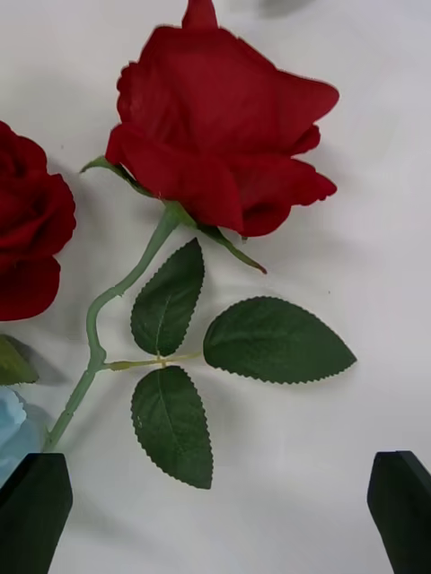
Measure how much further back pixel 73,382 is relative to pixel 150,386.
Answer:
It's 4.8 centimeters farther away.
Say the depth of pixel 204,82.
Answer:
Pixel 204,82 sits about 10.4 centimeters away.
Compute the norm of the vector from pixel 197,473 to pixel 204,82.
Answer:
roughly 13.8 centimeters
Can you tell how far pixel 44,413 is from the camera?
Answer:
It's 20.5 centimeters away.
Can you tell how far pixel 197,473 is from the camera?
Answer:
Close to 13.8 centimeters.
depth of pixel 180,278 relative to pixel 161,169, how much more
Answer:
5.0 centimeters farther.
